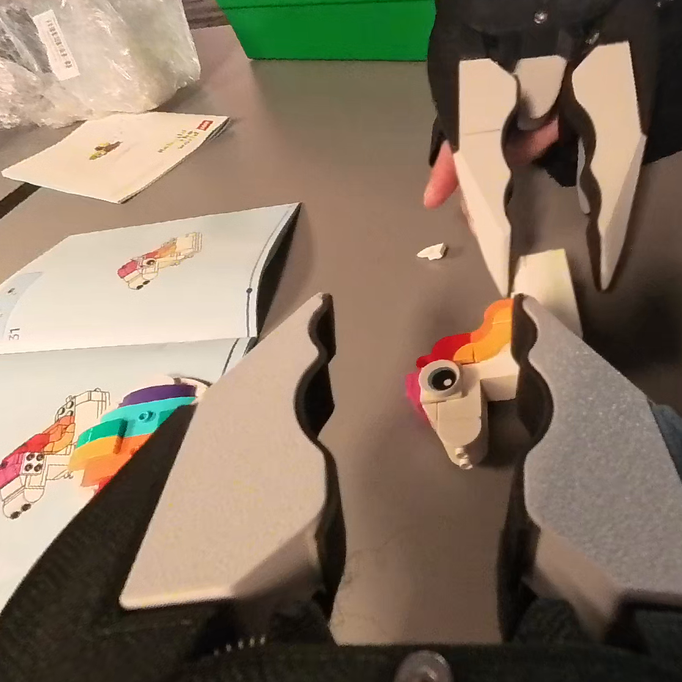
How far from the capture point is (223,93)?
52.3 centimetres

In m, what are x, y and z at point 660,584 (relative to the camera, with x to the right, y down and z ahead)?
(0.041, 0.031, 0.056)

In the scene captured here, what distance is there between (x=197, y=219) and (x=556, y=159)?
238 mm

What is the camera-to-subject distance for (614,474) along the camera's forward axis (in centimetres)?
7.2

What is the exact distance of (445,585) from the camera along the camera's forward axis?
0.156 meters

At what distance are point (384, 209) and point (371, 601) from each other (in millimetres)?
226

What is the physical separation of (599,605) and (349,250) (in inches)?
9.89

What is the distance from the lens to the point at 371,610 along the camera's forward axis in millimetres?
159

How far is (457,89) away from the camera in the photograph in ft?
0.687

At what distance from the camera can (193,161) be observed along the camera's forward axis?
1.417 ft

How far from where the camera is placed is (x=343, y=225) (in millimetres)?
310

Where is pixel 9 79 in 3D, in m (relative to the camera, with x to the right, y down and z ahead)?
(-0.308, -0.250, 0.546)

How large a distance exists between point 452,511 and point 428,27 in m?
0.421

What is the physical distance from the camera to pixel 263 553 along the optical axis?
0.069m
